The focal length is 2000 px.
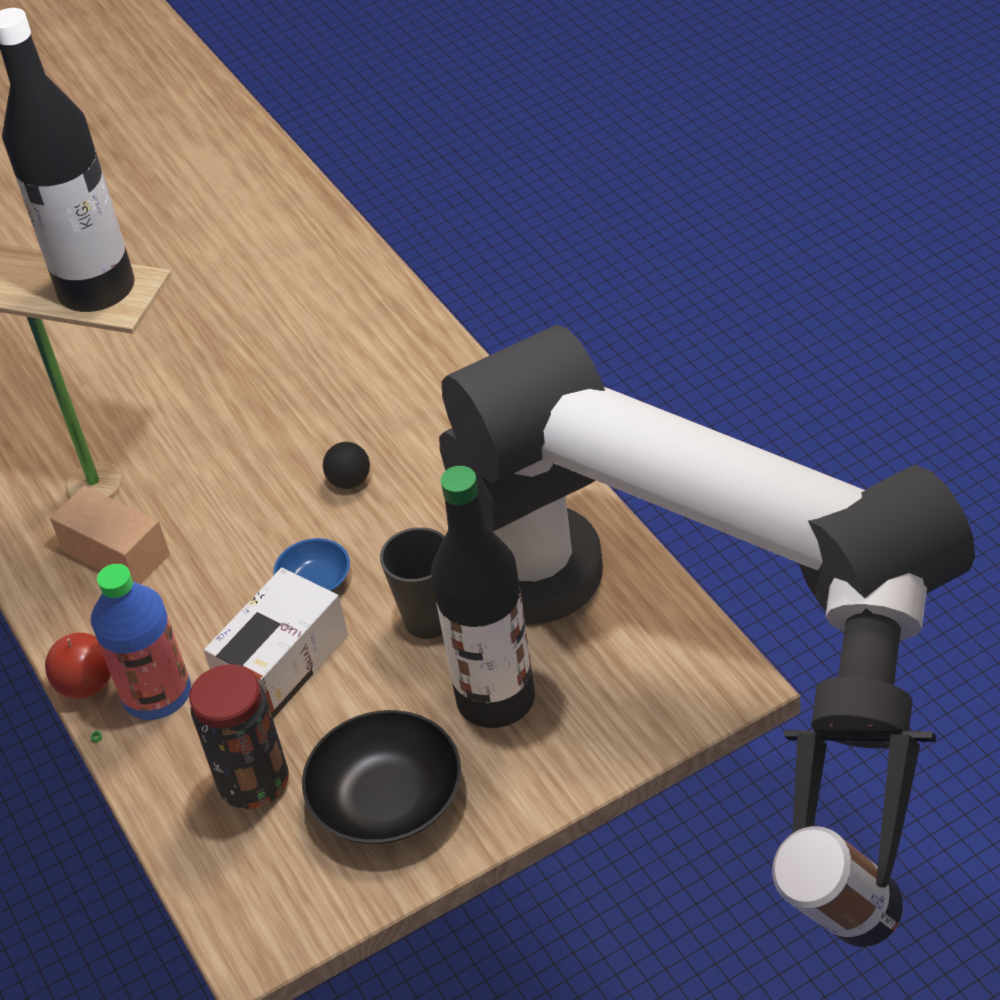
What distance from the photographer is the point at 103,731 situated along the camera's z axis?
1.93 meters

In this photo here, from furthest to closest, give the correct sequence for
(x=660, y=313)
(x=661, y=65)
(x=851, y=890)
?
1. (x=661, y=65)
2. (x=660, y=313)
3. (x=851, y=890)

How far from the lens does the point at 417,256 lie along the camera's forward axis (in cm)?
344.7

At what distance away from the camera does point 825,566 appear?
1.71m

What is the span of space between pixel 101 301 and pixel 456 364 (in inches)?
18.62

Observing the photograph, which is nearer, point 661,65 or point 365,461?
point 365,461

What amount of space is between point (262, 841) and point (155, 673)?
194 mm

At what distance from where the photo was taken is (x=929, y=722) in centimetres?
267.4

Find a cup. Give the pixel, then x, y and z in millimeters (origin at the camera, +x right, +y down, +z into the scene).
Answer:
(413, 578), at (-85, 77, 1970)

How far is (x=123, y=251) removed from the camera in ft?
6.20

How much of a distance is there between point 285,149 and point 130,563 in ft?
2.39

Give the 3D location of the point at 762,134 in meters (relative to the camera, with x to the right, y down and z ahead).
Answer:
(0.470, -0.654, 3.580)

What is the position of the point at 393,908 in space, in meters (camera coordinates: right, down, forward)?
(-0.094, 0.359, 1.759)

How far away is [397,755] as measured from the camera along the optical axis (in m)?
1.87

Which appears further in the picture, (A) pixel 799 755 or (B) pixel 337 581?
(B) pixel 337 581

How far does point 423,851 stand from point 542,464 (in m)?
0.36

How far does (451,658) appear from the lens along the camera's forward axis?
72.12 inches

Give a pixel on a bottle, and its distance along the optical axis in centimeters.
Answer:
(139, 646), 185.3 centimeters

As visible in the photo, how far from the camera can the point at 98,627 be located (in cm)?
185.1
